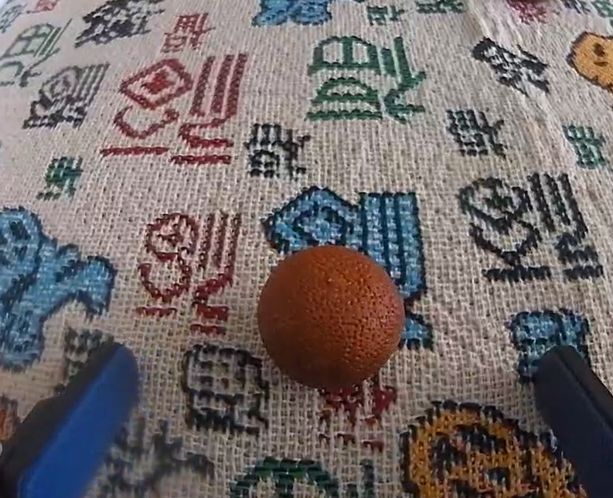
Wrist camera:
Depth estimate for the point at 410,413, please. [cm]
The estimated depth of the point at 410,413 from the camera is 10.6 cm.
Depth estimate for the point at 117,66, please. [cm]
The estimated depth of the point at 117,66 from the camera is 18.5 cm.
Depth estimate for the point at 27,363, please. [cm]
The estimated depth of the point at 27,363 from the camera is 11.6 cm.
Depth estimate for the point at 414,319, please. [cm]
The estimated depth of the point at 414,319 from the camera is 11.9 cm.
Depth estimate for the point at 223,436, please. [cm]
The estimated depth of the point at 223,436 from the camera is 10.6 cm.
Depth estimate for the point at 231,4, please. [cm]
The estimated depth of the point at 231,4 from the camera is 20.7 cm.
